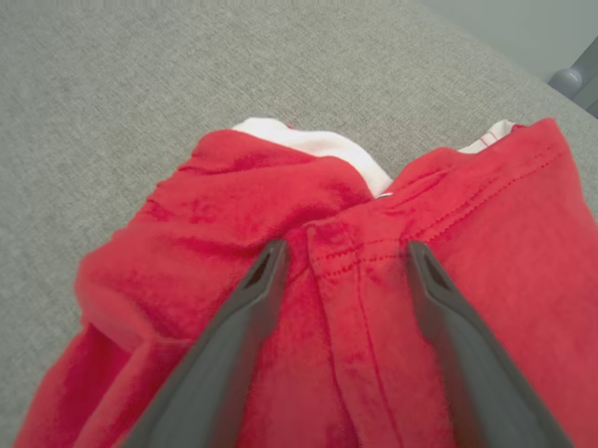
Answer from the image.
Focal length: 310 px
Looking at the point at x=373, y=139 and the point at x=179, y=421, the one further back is the point at x=373, y=139.
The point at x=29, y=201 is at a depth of 14.1 centimetres.
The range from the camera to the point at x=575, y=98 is 38.8 centimetres.
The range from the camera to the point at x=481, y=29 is 42.0 centimetres.
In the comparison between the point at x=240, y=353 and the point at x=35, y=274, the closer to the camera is the point at x=240, y=353.
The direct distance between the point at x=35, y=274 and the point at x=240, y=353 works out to 10.9 centimetres.
